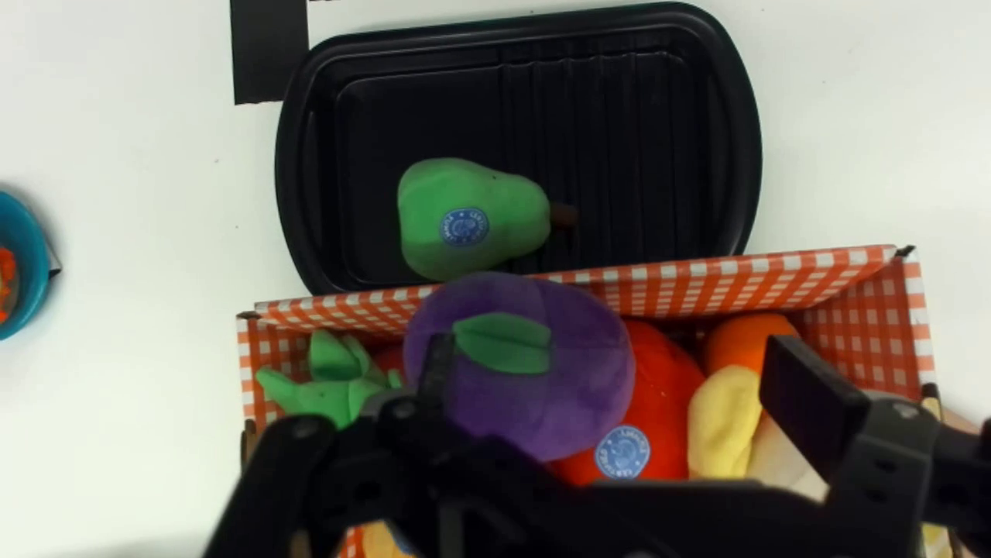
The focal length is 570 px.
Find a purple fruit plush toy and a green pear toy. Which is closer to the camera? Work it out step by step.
Purple fruit plush toy: at (535, 394), depth ≈ 16.9 cm
Green pear toy: at (502, 218), depth ≈ 27.6 cm
Depths: 16.9 < 27.6
Closer: purple fruit plush toy
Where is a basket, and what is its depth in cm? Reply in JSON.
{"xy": [813, 278], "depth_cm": 21.2}
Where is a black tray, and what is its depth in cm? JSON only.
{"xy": [619, 146], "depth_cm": 31.8}
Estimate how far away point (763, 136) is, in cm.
31.2
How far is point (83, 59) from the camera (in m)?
0.362
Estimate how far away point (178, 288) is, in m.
0.356
